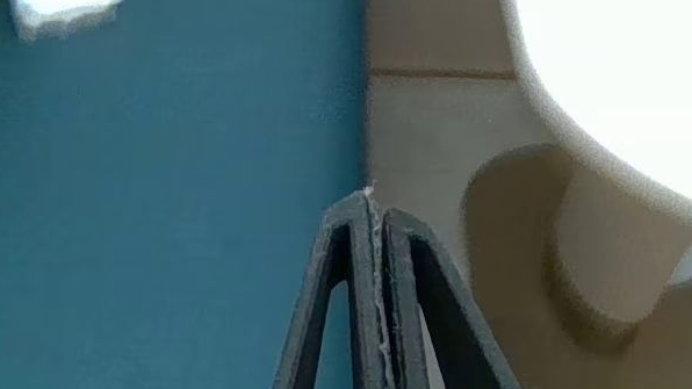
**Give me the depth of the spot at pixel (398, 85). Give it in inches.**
65.5 in or so.

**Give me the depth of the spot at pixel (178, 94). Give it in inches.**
33.7 in or so.

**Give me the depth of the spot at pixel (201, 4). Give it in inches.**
39.1 in or so.

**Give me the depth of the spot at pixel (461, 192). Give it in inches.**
56.6 in or so.

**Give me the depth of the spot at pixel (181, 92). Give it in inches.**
33.8 in or so.

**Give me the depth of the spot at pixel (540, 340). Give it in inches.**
45.8 in or so.

